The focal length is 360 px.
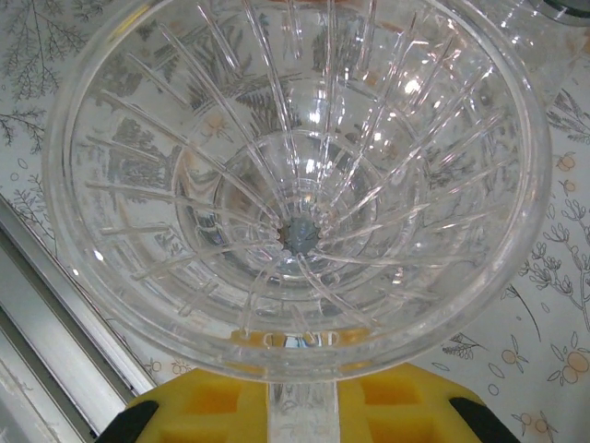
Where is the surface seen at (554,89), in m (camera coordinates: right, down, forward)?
(0.189, -0.097, 0.262)

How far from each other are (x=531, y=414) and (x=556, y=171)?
0.553 feet

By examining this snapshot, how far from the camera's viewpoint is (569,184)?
25.9 centimetres

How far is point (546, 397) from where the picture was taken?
216mm

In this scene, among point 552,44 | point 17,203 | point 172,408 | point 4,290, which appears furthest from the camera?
point 17,203

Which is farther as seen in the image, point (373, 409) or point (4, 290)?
point (4, 290)

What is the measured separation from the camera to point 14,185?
0.262 m

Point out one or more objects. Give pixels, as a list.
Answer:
- clear dripper (295, 185)

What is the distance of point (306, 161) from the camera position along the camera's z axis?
0.139 metres

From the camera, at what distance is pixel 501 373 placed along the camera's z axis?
0.220 meters

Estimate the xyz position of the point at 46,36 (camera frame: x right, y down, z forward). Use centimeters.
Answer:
(-21.6, -15.8, 30.5)

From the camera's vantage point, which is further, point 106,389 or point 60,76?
point 60,76

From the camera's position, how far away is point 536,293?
0.772 ft

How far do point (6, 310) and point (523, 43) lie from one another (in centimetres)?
36.3

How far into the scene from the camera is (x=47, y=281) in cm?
23.8

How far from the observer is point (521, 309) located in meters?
0.232

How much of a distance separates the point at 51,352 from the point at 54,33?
0.862ft

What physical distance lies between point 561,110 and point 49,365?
0.407 m
